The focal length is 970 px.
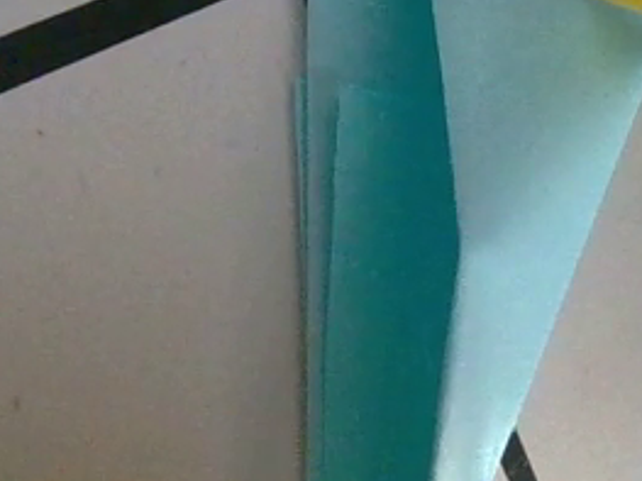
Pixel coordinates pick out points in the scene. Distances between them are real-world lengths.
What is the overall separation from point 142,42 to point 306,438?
4.0cm

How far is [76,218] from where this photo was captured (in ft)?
0.271

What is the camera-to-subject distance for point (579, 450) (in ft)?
0.383

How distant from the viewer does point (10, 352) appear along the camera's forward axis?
7.9 centimetres

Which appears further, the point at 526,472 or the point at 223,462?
the point at 526,472

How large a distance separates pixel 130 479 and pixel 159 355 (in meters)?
0.011

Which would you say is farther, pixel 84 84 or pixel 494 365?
pixel 494 365

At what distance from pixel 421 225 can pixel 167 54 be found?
3.1 centimetres

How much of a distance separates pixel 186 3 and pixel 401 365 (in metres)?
0.041

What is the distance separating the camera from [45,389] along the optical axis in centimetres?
8.0

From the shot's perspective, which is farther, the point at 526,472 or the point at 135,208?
the point at 526,472

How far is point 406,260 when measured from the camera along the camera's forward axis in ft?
0.327

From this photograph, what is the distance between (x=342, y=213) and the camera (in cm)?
9.7

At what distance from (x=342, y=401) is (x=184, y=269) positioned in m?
0.021

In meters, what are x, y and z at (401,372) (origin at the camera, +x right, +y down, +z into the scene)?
(0.008, 0.014, 0.099)

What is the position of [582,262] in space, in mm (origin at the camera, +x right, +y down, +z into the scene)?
(32, 3, 119)

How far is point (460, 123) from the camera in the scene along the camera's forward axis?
0.104m

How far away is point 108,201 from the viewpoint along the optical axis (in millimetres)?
84

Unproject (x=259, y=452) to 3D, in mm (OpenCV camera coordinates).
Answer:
(-6, 20, 91)

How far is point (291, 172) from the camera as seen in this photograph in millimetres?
95

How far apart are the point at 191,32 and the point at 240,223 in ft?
0.058
